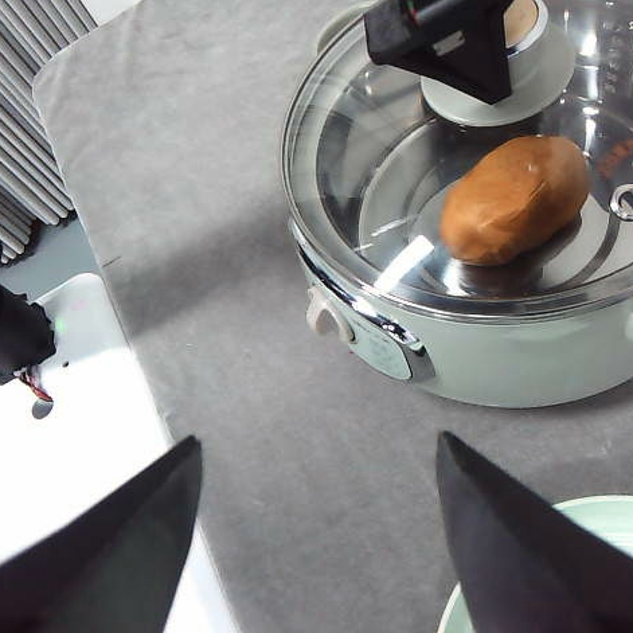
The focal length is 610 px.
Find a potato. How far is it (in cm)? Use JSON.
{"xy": [524, 190], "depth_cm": 33.3}
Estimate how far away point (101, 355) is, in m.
0.491
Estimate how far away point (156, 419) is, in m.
0.450
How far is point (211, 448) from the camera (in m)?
0.427
